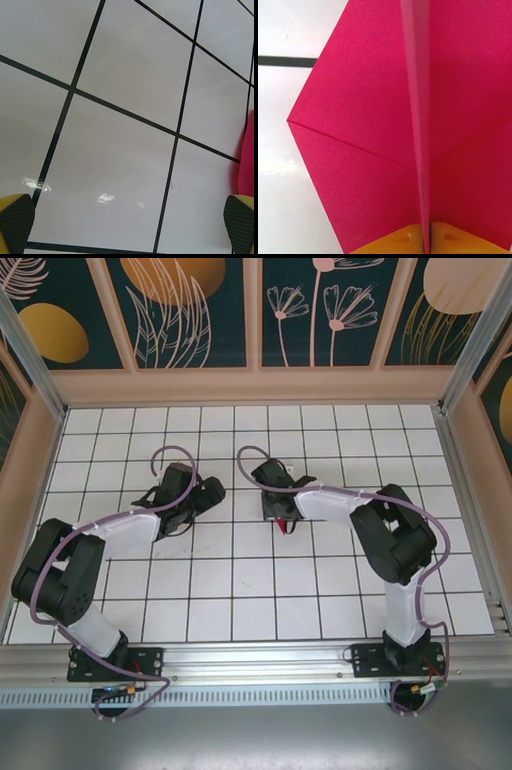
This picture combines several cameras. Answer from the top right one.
The alignment correction needed for the paper plane seen at column 421, row 109 in the gripper's frame is 0.1 in to the left and 1.4 in up.
For the fingertips to be even with the paper plane seen at column 421, row 109, the arm must advance 1.2 in.
